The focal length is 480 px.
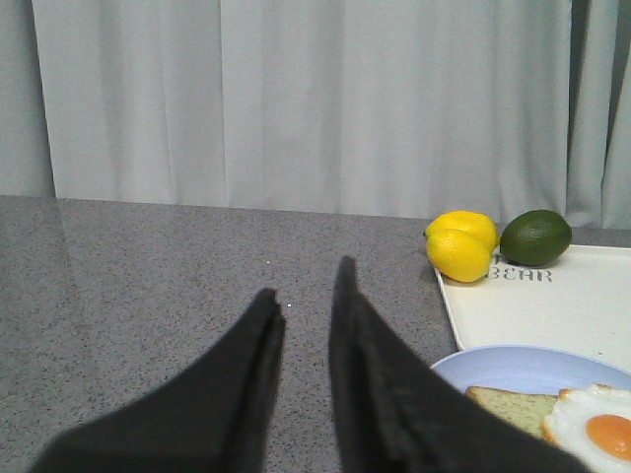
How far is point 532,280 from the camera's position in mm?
580

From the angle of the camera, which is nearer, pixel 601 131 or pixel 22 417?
pixel 22 417

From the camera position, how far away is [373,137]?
0.718 m

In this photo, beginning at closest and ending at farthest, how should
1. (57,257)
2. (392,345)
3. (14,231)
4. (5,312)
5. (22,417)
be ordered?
(392,345) → (22,417) → (5,312) → (57,257) → (14,231)

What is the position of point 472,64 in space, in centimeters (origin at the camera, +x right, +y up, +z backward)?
(21.3, 20.7, -66.5)

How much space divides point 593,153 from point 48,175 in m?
0.829

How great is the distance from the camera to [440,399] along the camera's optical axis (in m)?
0.072

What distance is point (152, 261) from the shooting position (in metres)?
0.604

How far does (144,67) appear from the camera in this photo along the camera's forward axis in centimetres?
70.9

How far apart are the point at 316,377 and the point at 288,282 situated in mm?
166

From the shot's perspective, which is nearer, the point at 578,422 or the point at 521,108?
the point at 578,422

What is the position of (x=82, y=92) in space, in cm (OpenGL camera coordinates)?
(-34.9, 18.6, -73.1)

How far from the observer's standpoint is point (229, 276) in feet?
1.886

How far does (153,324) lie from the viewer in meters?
0.482

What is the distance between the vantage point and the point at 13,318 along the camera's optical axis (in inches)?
19.20

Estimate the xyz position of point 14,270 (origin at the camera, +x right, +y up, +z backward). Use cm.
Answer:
(-35.6, -6.3, -57.9)

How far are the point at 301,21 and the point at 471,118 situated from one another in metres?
0.274

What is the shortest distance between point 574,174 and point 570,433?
1.574 ft

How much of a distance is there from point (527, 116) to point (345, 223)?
297mm

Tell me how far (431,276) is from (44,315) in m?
0.422

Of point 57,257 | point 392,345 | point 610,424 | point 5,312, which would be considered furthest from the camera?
point 57,257

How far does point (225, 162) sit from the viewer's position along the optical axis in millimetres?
749
